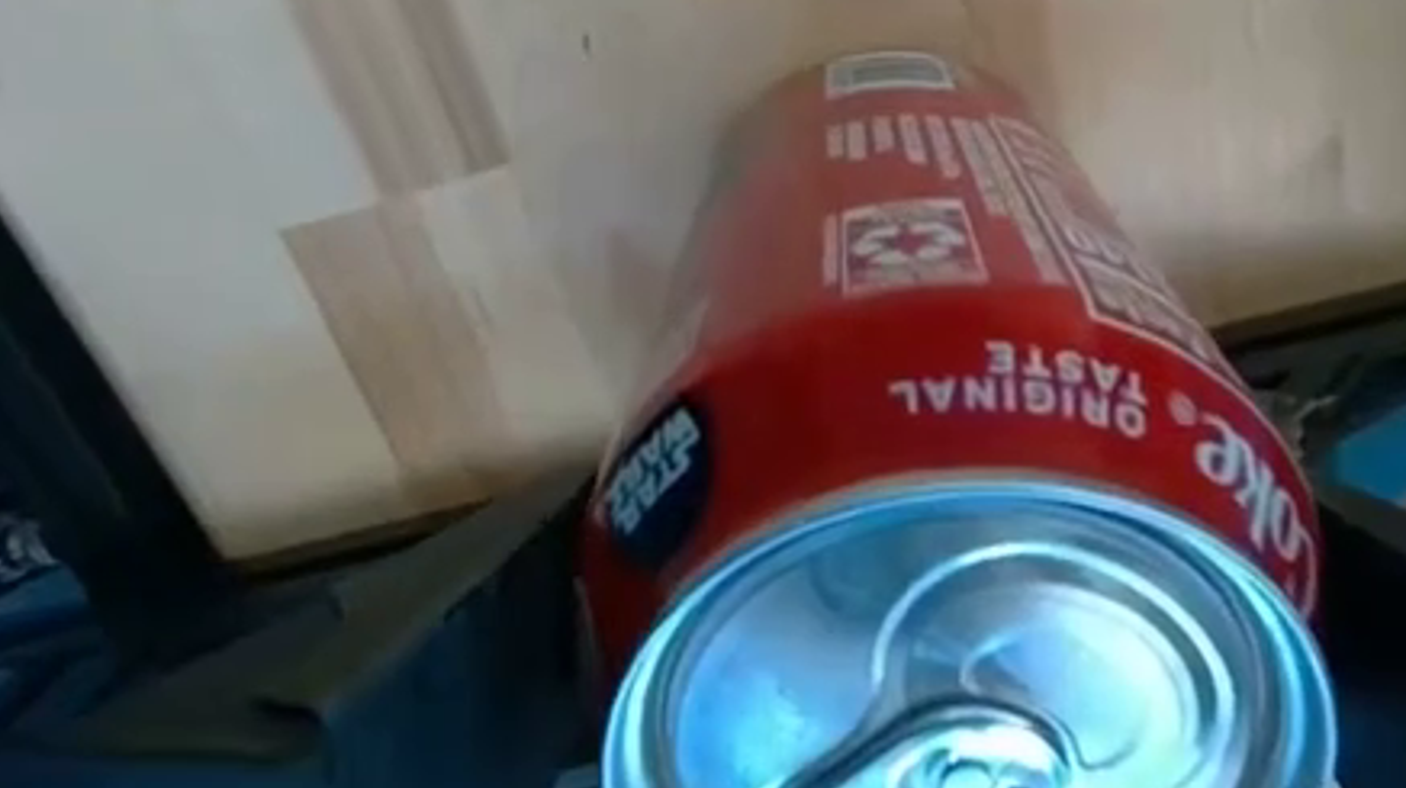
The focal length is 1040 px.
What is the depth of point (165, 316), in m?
0.19
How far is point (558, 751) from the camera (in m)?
0.09
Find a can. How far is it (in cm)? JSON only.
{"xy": [953, 541], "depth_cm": 7.4}
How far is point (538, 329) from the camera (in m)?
0.19
